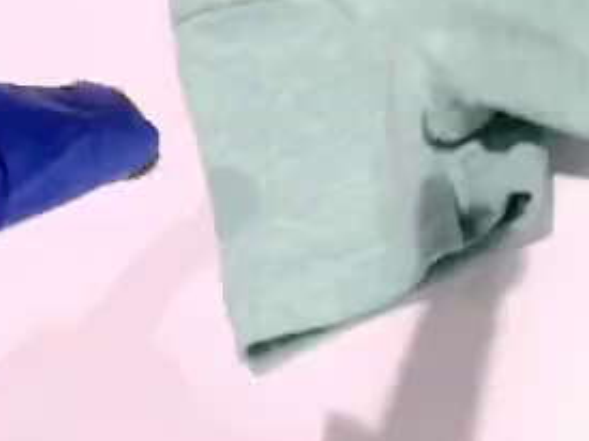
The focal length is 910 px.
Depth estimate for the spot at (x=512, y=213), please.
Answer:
152mm.
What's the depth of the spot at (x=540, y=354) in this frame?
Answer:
143mm.
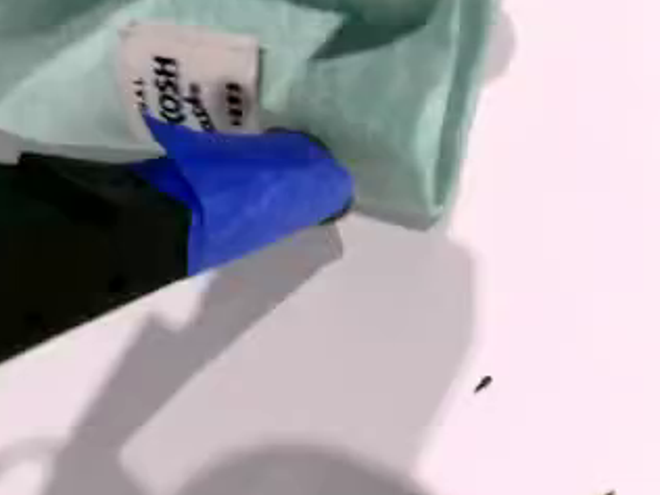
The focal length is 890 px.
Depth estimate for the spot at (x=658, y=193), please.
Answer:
104mm.
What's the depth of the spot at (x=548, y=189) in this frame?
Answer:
111mm.
